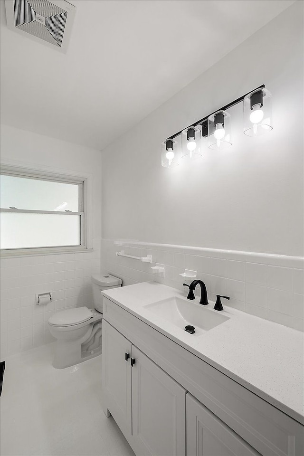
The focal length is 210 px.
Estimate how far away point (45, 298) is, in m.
2.398
